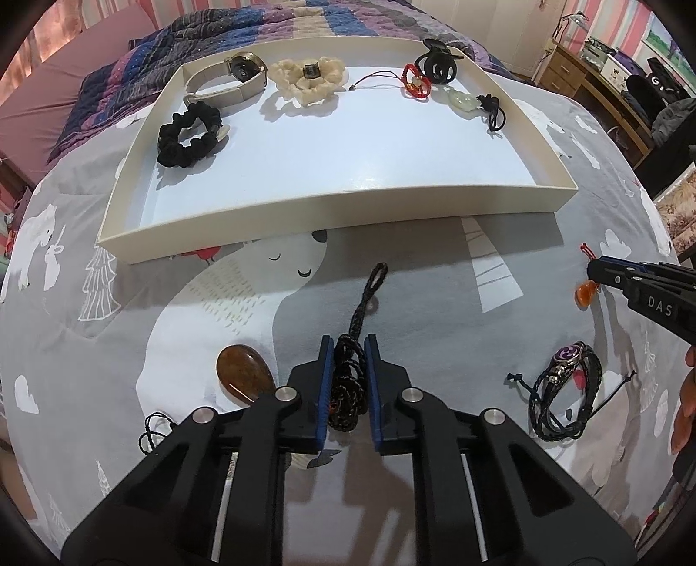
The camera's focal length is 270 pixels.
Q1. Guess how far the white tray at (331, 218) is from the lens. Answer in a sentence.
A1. The camera sees the white tray at (331, 218) at a depth of 13.7 centimeters.

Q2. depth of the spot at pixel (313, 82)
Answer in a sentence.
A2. The spot at pixel (313, 82) appears at a camera distance of 19.0 centimeters.

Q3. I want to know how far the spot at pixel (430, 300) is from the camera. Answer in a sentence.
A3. The spot at pixel (430, 300) appears at a camera distance of 13.8 centimeters.

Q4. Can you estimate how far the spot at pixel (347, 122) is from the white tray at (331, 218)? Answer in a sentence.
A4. As the crow flies, the white tray at (331, 218) to the spot at pixel (347, 122) is 10.2 centimeters.

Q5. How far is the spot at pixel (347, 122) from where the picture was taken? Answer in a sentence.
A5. In camera coordinates, the spot at pixel (347, 122) has a depth of 18.5 centimeters.

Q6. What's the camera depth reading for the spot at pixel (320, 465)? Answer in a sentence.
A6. From where the picture was taken, the spot at pixel (320, 465) is about 10.5 centimeters away.

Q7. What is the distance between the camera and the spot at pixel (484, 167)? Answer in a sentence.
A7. From where the picture was taken, the spot at pixel (484, 167) is about 17.8 centimeters away.

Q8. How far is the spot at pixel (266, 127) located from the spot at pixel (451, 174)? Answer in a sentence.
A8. As the crow flies, the spot at pixel (266, 127) to the spot at pixel (451, 174) is 14.4 centimeters.

